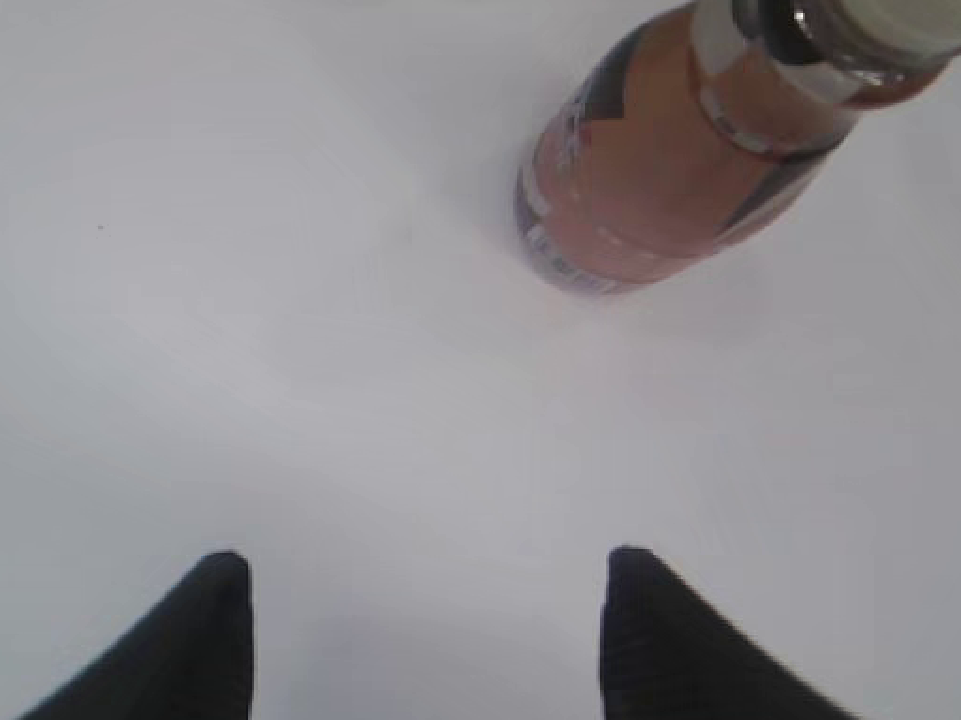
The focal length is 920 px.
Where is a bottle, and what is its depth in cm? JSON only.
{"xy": [702, 126], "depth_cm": 18.4}
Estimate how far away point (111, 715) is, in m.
0.08
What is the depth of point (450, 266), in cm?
27.9
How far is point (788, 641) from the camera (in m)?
0.28
